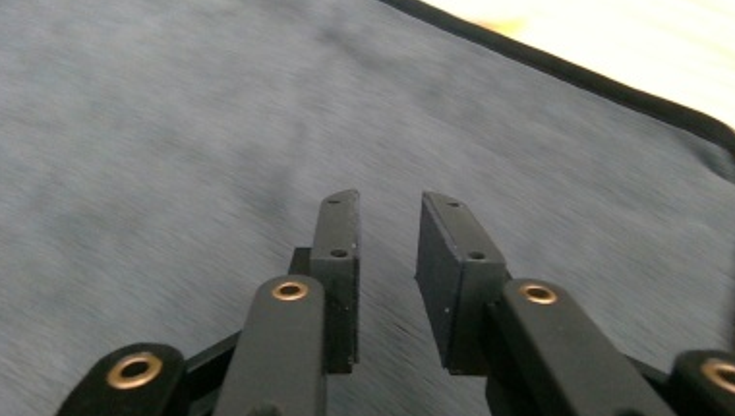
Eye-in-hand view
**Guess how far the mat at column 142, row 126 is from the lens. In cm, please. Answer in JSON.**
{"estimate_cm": 17.2}

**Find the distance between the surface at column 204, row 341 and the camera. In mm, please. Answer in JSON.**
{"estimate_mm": 128}

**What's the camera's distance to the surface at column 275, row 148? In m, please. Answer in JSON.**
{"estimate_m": 0.173}

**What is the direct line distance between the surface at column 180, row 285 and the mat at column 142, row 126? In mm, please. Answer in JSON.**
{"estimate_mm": 76}

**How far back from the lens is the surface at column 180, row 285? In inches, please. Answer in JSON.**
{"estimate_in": 5.4}

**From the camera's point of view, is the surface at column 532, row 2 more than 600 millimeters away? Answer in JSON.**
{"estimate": false}

